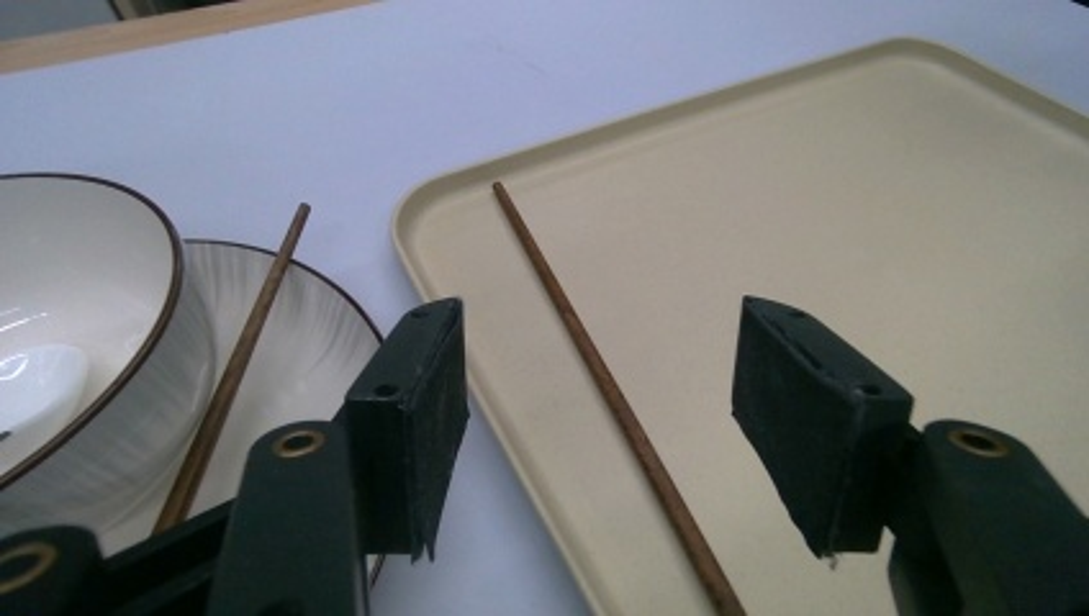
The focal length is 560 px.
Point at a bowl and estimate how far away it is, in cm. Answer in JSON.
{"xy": [101, 296], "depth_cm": 17.8}
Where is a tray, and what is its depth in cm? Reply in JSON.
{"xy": [859, 188], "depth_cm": 28.3}
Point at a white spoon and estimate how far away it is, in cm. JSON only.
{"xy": [42, 370], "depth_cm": 17.2}
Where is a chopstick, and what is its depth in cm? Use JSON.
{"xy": [702, 558], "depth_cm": 16.9}
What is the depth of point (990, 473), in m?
0.061
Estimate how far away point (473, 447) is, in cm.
19.2
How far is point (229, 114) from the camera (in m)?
0.304
